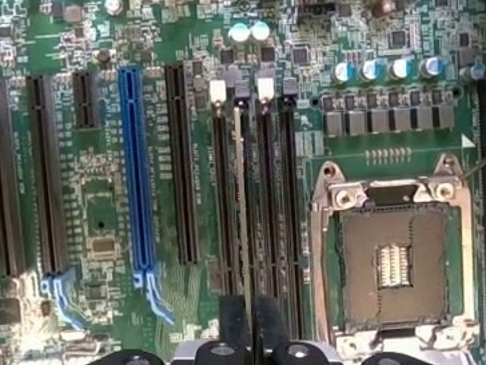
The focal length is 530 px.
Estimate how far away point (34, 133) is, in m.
0.235
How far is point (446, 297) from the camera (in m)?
0.249
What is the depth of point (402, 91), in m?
0.244
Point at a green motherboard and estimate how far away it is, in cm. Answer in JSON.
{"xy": [102, 278], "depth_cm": 24.8}
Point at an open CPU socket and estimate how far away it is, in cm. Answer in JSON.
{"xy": [394, 268], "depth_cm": 24.8}
